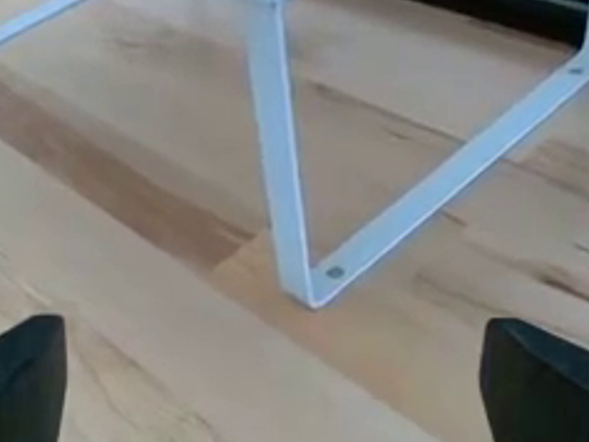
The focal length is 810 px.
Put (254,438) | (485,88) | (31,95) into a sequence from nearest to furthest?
(254,438) → (485,88) → (31,95)

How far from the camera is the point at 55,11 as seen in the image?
0.512 m

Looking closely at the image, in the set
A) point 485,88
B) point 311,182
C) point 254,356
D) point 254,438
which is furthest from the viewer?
point 485,88

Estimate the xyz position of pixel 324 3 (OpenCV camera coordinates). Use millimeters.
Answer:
(16, -128, 481)

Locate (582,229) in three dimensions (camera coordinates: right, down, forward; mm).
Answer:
(107, 3, 320)

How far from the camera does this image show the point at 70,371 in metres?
0.287

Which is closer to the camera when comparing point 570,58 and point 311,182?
point 311,182

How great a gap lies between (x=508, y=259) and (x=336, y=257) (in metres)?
0.063

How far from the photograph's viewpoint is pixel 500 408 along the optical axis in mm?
105

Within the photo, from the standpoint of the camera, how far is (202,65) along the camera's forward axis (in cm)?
44.0

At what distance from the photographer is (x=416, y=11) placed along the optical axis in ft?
1.520

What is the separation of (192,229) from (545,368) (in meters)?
0.257

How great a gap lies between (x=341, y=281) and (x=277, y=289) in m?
0.024

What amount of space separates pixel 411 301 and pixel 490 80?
15.0 centimetres

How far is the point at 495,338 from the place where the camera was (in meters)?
0.108

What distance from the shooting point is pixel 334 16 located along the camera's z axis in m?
0.469

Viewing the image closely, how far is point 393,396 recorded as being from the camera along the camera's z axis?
0.269 metres

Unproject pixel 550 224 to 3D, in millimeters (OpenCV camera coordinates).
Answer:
(96, 1, 323)

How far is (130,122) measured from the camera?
1.332ft

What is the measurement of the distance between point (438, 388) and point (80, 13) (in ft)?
1.162

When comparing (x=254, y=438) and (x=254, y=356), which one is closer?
(x=254, y=438)

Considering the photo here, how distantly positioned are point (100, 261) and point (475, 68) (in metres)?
0.210
